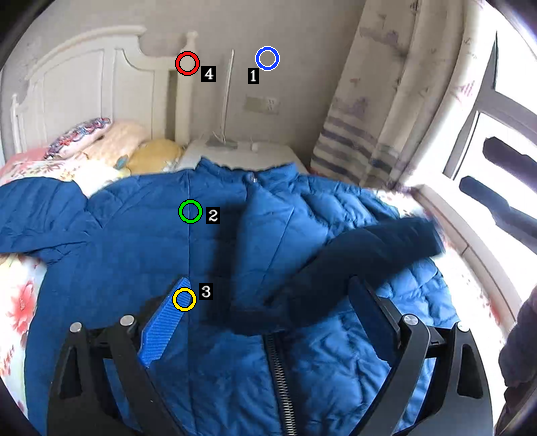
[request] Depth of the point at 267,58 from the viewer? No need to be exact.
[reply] 0.76 m
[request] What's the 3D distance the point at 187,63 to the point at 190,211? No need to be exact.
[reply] 0.84 m
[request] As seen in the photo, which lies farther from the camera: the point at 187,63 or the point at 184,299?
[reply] the point at 187,63
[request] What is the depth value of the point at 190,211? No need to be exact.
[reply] 0.26 m
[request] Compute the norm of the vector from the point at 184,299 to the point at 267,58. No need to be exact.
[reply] 1.05 m
